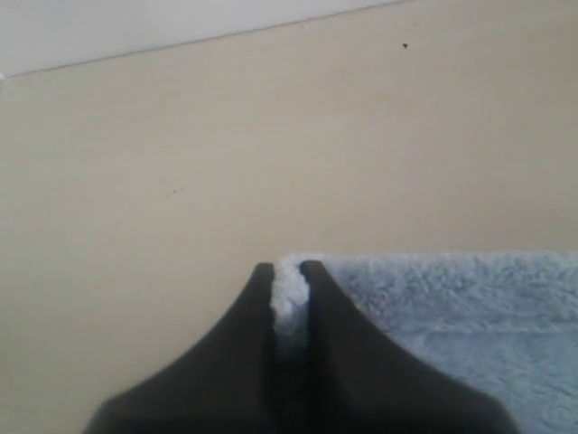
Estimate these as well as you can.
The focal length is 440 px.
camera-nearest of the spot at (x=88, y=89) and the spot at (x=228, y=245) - The spot at (x=228, y=245).
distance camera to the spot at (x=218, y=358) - 0.070 m.
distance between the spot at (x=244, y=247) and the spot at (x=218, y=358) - 0.253 m.
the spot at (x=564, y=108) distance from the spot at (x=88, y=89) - 0.418 m.
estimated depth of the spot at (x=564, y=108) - 0.293 m.
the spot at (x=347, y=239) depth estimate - 0.300 m.
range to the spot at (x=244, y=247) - 0.322 m.
